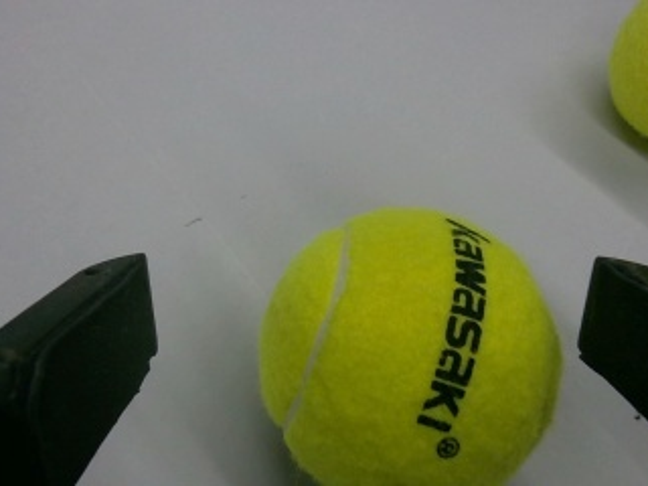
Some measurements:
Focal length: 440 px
Operator: Quick one: depth of the point at (428,361) in metres?
Robot: Close to 0.08 metres.
Operator: What's the depth of the yellow tennis ball at pixel (408,345) in this frame in metres?
Robot: 0.08 metres.
Operator: how far apart the yellow tennis ball at pixel (408,345) and the point at (339,69)
I need it in metres.
Robot: I get 0.14 metres.
Operator: How far back is the point at (233,254) relative to the point at (618,387), as seen by the camera in metres?
Robot: Approximately 0.07 metres.
